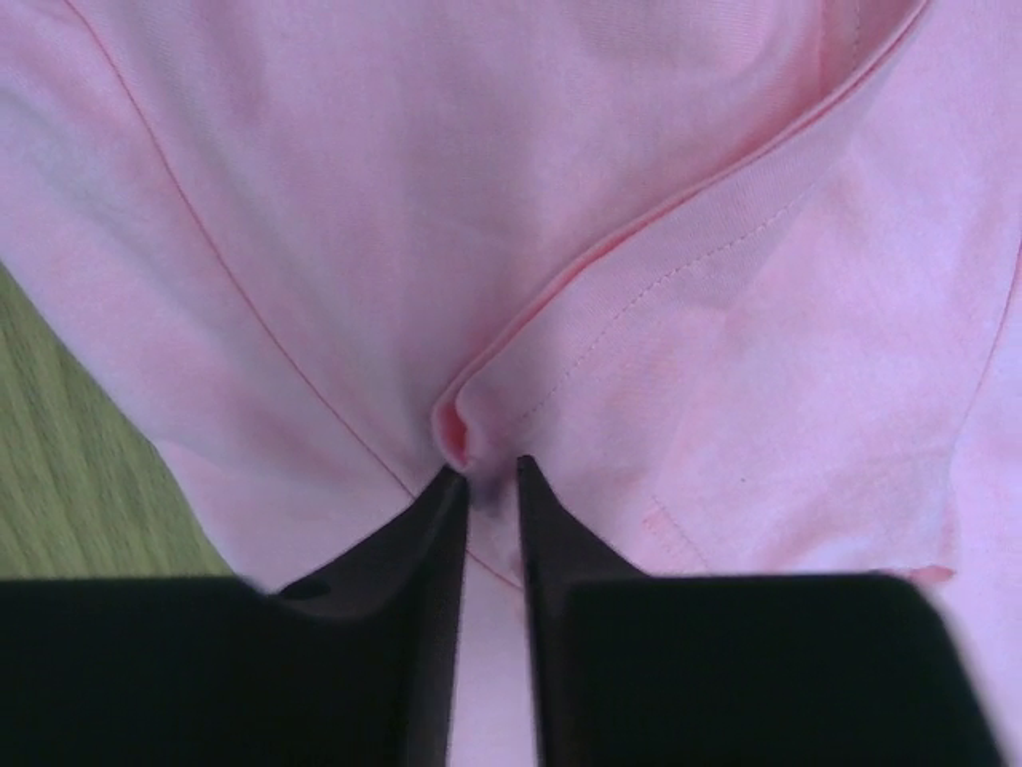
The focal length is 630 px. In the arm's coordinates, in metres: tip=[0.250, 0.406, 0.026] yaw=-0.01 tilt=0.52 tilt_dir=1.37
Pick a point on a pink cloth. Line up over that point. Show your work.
Pink cloth: at (679, 251)
Where the gripper would land: (488, 463)
Offset right in the image ≈ 0.044 m
Offset up in the image ≈ 0.049 m
Image right, in the arm's axes = (cos(yaw), sin(yaw)) = (cos(-0.01), sin(-0.01)) = (1.000, -0.010)
Image up, in the arm's axes = (-sin(yaw), cos(yaw)) = (0.010, 1.000)
Move = offset right * image right + offset up * image up = 0.044 * (1.000, -0.010) + 0.049 * (0.010, 1.000) = (0.044, 0.049) m
New position = tip + move = (0.250, 0.406) + (0.044, 0.049) = (0.294, 0.455) m
Length of the move = sqrt(0.044^2 + 0.049^2) = 0.066 m
Lined up already (within 0.02 m)? 0.066 >= 0.02, so no
